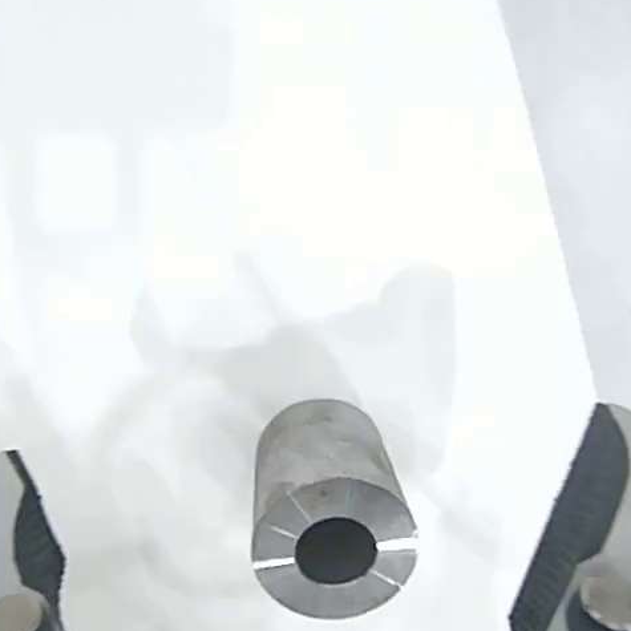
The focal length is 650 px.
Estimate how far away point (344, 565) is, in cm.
14.5
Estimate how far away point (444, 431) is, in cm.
18.9
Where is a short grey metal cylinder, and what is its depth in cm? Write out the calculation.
Pixel: (330, 520)
Endpoints: (254, 509), (408, 509)
Size in the image = 408 − 254 = 154 px
Actual size ≈ 3.4 cm
Depth = focal length × actual size ÷ size in the image = 650 × 3.4 ÷ 154 = 14.4 cm
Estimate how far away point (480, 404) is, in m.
0.186
